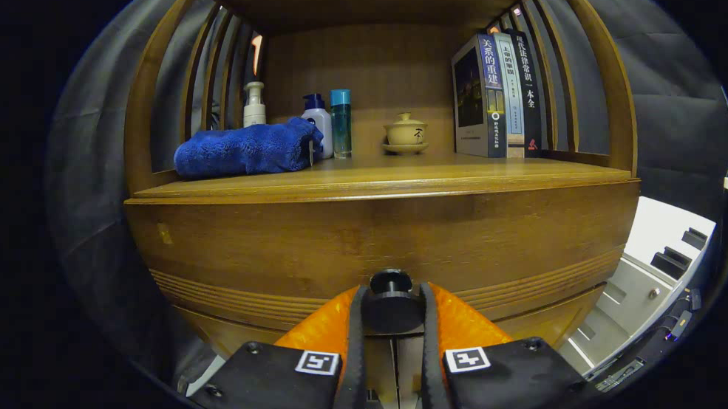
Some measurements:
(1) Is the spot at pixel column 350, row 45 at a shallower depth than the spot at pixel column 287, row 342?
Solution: No.
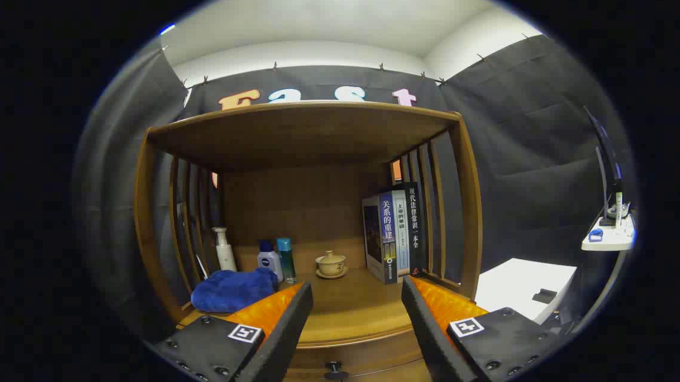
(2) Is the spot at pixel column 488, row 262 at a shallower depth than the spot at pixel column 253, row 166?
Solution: No.
